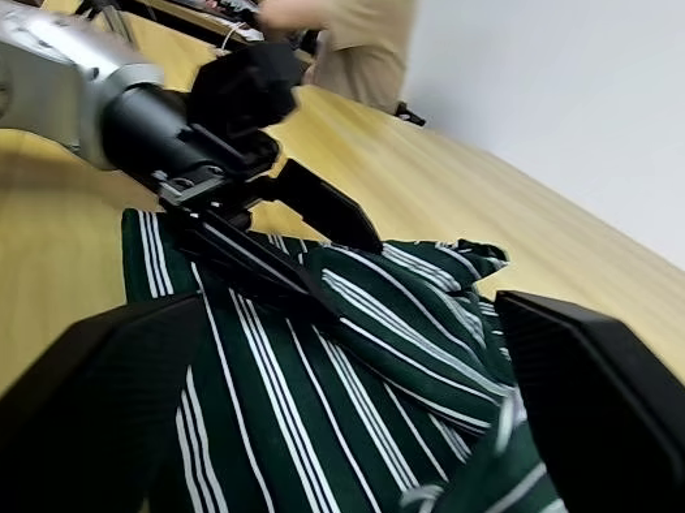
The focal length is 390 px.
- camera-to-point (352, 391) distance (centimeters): 16.9
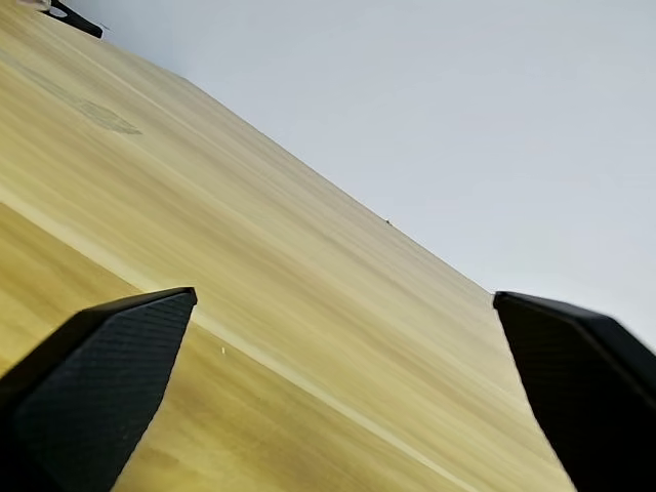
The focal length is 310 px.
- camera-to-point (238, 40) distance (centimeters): 63.7
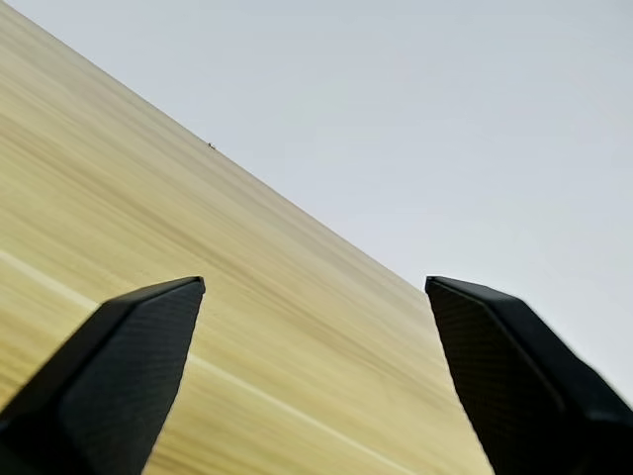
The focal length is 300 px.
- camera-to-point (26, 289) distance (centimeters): 13.7
